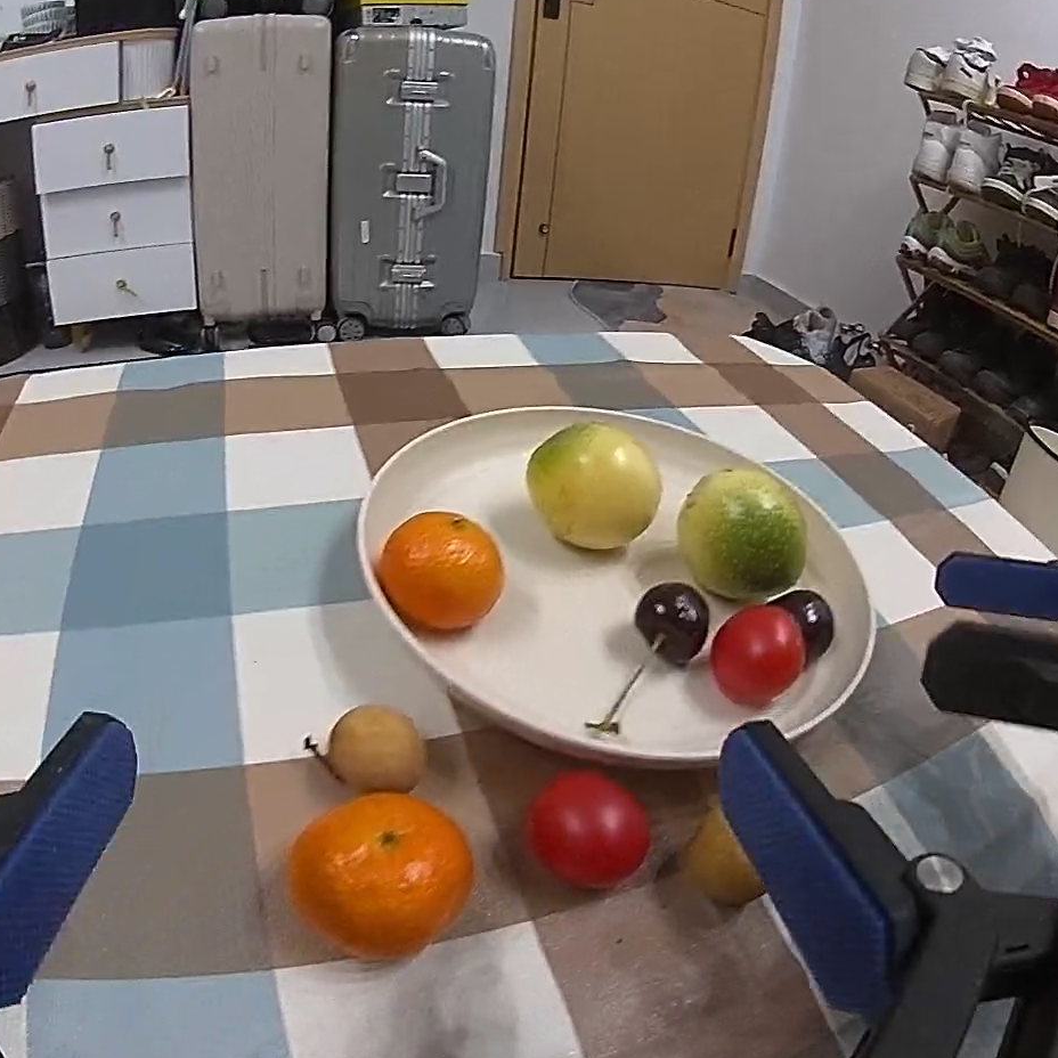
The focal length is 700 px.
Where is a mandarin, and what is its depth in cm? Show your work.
Position in the image: (439, 569)
Edges: (401, 522), (480, 619)
Apparent size = sqrt((480 - 401)^2 + (619 - 522)^2) = 125 px
Physical size ≈ 4.6 cm
Distance from the camera = focal length * physical size / apparent size = 700 * 4.6 / 125 = 25.8 cm
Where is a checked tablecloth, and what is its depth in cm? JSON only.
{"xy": [173, 535], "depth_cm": 31.5}
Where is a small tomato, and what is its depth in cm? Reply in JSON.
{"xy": [755, 654], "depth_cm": 23.2}
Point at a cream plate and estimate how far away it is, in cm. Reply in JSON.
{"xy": [535, 626], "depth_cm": 27.7}
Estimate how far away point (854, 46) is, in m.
1.74
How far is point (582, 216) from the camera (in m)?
2.32
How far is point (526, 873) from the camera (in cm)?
19.2
